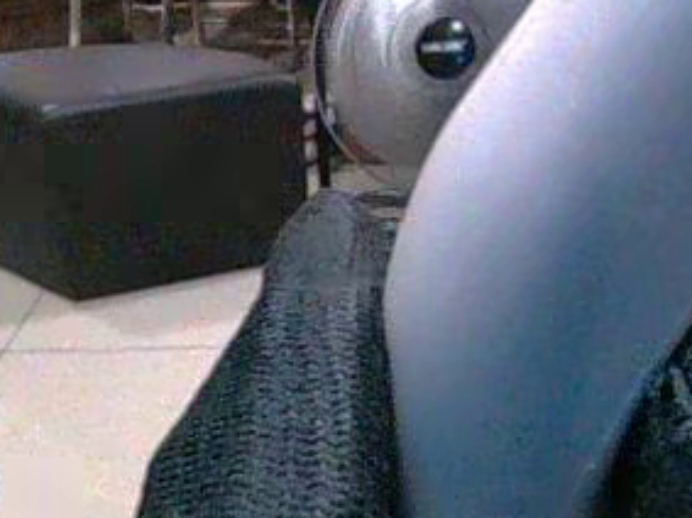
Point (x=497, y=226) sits 6.5 cm from the camera.
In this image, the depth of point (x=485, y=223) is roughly 6.6 cm.
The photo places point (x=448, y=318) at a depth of 6.8 cm.
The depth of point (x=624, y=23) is 6.1 cm.
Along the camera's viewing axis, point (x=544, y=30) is 6.6 cm out.
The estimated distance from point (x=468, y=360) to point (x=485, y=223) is 0.9 cm.
